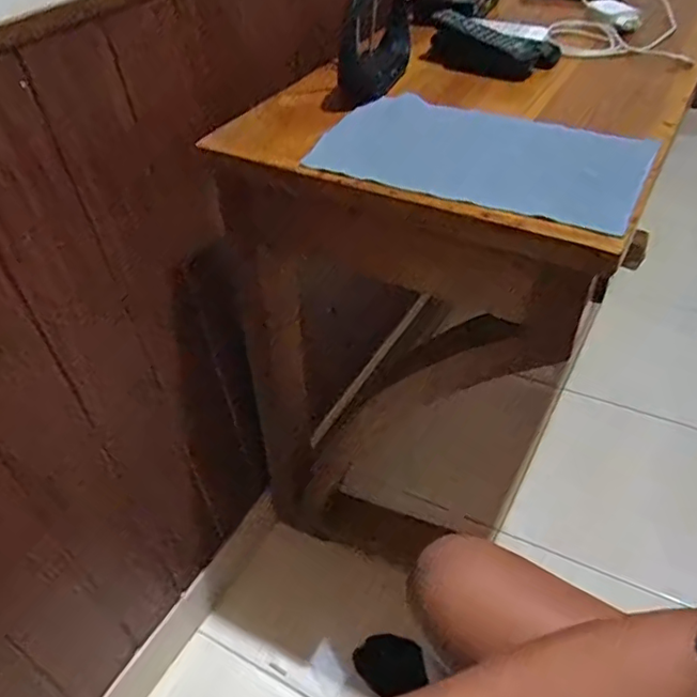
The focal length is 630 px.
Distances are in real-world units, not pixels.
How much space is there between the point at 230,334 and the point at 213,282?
0.294 ft

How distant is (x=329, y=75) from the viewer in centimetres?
70.9

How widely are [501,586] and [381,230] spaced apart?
1.133 feet

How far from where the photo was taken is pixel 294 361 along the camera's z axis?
94.4 cm

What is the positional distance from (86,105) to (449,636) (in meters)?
0.605

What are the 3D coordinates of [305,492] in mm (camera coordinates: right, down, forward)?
(-73, 244, 1074)

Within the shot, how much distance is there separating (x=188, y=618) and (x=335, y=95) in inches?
30.99

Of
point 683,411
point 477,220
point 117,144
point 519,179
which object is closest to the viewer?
point 477,220

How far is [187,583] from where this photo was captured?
0.974 meters

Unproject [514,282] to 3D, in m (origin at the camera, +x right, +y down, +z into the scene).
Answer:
(0.155, -0.061, 0.582)

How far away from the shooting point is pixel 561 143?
0.655 metres

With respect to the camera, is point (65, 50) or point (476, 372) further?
point (476, 372)

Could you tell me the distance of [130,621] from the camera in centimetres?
86.1

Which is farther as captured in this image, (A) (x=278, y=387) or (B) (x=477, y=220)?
(A) (x=278, y=387)

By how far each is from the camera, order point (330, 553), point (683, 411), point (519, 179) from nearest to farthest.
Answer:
point (519, 179) → point (330, 553) → point (683, 411)

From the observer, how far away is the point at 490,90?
2.611ft

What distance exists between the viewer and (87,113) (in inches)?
24.91

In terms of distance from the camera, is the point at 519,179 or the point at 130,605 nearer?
the point at 519,179

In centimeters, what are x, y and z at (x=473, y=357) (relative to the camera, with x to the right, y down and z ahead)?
(13.7, 1.0, 68.9)

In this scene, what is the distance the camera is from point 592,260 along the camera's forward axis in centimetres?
51.7

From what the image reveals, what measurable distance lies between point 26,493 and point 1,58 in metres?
0.426

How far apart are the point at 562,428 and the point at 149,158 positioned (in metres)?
0.975

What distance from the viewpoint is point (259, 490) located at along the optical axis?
1.052 meters
